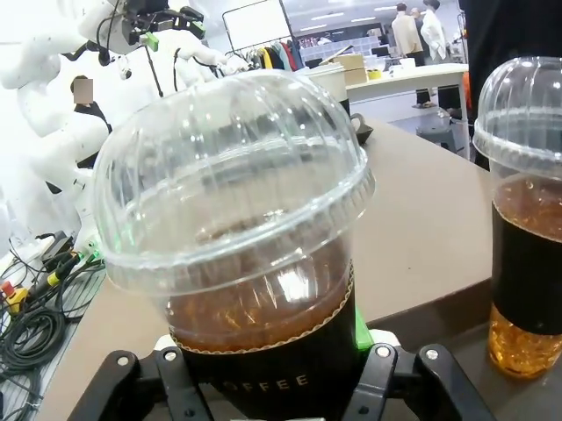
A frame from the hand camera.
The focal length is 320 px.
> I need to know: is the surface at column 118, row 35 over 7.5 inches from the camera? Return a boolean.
True
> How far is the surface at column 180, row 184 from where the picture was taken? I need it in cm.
7.8 centimetres or so.
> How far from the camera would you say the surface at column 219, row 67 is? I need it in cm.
Around 230.0 centimetres.
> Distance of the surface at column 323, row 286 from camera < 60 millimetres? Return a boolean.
False
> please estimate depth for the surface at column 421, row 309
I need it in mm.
Approximately 197 millimetres.
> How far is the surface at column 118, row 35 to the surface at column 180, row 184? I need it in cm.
~57.7 centimetres
